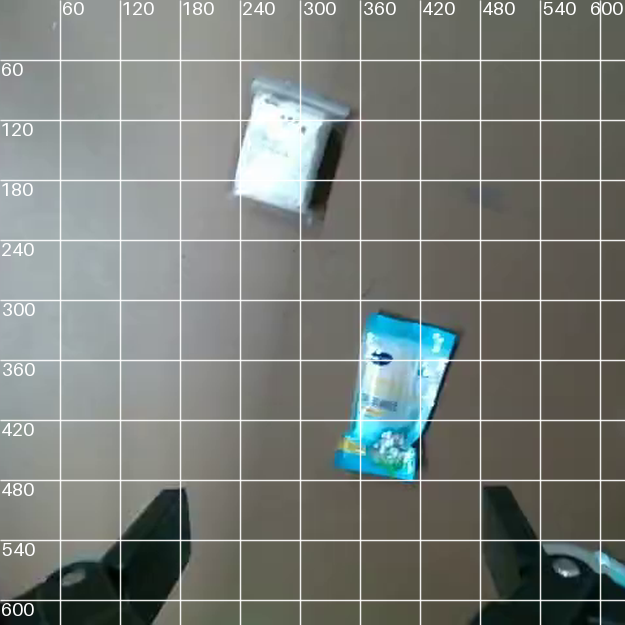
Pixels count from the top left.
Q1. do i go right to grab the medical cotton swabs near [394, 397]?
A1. Yes

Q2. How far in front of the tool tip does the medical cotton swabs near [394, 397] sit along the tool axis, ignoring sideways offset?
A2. 37.3cm

